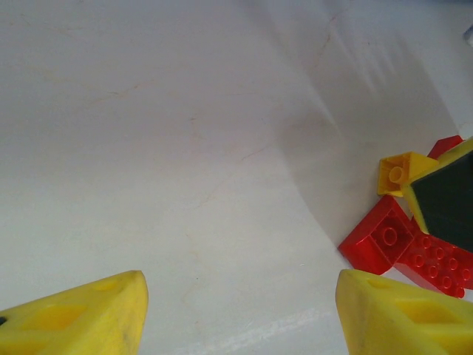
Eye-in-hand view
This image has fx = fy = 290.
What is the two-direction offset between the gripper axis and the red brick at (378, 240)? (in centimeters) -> right: 10.2 cm; down: 6.2 cm
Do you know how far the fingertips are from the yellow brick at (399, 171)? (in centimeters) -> 18.8 cm
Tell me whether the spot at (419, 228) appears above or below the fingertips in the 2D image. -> above
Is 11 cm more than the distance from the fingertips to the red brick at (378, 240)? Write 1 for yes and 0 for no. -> 0
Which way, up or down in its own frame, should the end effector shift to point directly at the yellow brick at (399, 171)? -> down
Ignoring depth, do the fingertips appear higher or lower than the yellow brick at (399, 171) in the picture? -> lower
